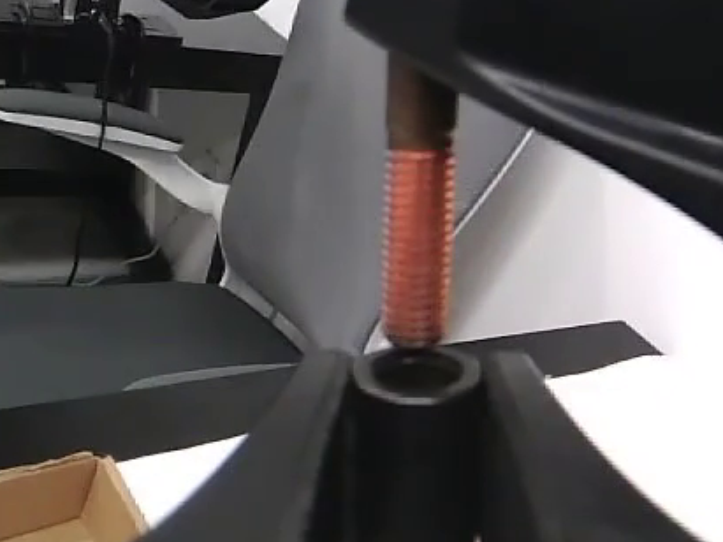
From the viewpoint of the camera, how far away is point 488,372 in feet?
0.358

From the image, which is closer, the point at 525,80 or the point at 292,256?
the point at 525,80

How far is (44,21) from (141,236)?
0.946 m

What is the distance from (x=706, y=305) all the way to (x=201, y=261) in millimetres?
1214

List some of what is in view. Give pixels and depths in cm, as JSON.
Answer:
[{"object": "bolt", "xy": [417, 240], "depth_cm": 10.7}, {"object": "black sleeve", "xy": [407, 537], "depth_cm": 11.3}]

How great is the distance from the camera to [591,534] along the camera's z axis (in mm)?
76

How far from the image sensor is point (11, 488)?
469 mm

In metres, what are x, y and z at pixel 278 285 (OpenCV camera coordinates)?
(-0.107, 0.019, 1.136)

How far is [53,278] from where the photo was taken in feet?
6.289

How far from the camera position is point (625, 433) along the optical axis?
0.691m

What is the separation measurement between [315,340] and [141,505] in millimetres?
541

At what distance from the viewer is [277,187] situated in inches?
44.90

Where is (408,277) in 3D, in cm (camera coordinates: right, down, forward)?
(0.6, 0.1, 10.9)

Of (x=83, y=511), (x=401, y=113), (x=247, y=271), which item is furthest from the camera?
(x=247, y=271)

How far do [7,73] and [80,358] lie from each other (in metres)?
0.400

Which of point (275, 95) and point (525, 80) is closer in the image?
point (525, 80)

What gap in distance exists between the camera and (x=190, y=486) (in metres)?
0.544

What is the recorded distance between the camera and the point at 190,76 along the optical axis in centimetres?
128.7
